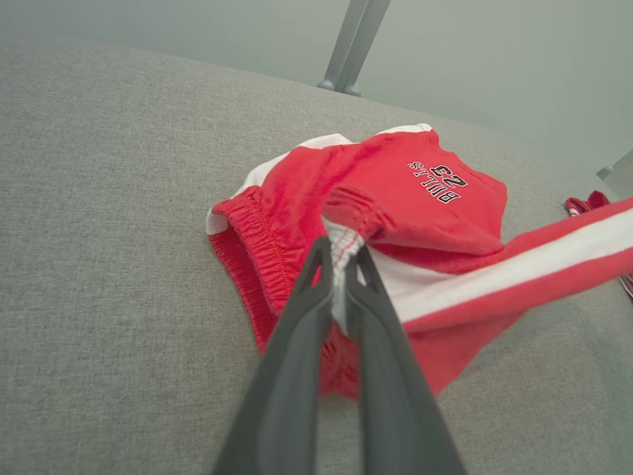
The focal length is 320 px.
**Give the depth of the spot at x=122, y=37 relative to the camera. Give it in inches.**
21.4 in

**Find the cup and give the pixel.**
Cup not visible

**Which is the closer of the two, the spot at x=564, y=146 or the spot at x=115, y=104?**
The spot at x=115, y=104

